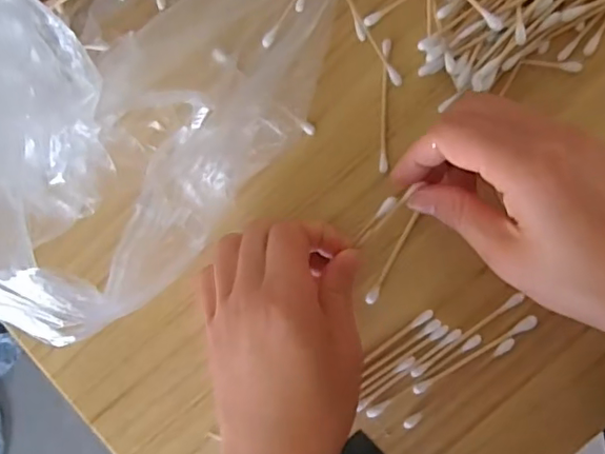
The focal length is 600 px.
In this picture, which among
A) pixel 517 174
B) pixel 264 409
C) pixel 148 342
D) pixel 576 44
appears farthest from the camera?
pixel 148 342

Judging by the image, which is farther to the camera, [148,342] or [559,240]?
[148,342]

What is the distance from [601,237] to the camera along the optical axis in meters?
0.223

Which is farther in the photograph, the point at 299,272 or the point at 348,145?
the point at 348,145

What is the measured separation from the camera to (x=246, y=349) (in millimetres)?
269

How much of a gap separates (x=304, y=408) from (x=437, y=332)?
9.7 centimetres

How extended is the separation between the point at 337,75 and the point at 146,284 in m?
0.150

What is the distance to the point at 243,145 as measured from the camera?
11.99 inches

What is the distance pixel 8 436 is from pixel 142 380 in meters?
0.738

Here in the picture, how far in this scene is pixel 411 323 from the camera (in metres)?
0.320

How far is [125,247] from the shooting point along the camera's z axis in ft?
0.900

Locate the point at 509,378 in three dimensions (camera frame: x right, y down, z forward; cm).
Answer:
(10.8, 7.9, 31.2)

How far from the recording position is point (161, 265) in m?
0.283

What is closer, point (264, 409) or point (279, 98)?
point (264, 409)

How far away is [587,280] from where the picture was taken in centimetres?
22.9

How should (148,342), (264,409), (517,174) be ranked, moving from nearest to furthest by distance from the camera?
(517,174)
(264,409)
(148,342)

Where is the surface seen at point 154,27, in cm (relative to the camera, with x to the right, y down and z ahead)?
(-8.0, -10.7, 31.9)

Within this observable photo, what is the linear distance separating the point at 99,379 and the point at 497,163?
0.257 meters

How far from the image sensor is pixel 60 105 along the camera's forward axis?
0.273 meters

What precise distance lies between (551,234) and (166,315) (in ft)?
0.705

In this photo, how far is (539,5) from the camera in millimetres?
292

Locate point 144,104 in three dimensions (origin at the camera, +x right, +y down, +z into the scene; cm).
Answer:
(-8.5, -6.6, 32.1)

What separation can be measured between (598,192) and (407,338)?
0.432 ft
